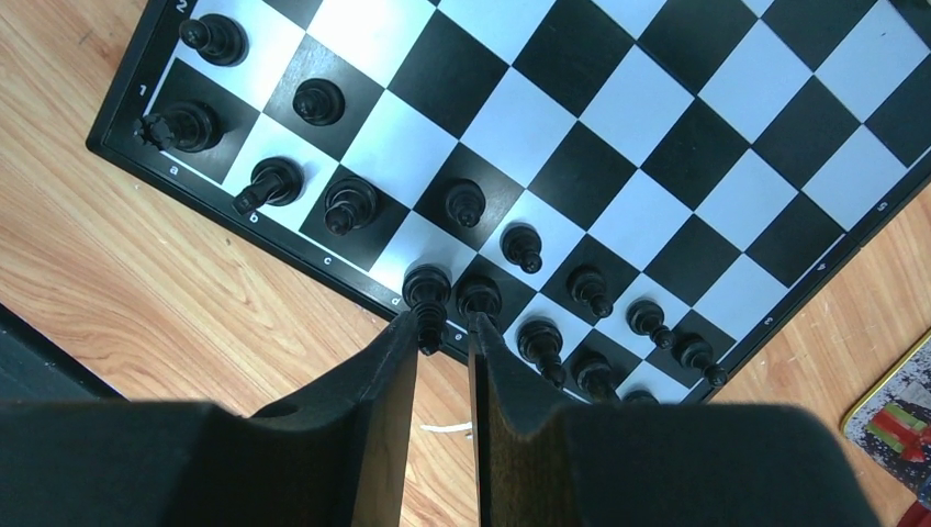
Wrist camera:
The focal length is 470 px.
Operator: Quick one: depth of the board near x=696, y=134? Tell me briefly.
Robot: Approximately 179 mm.
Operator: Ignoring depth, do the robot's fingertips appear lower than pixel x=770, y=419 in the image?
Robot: No.
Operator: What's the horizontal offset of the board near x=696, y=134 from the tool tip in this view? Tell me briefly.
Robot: 96 mm to the right or so.
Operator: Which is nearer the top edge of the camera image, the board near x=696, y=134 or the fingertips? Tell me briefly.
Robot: The board near x=696, y=134 is closer to the top edge than the fingertips.
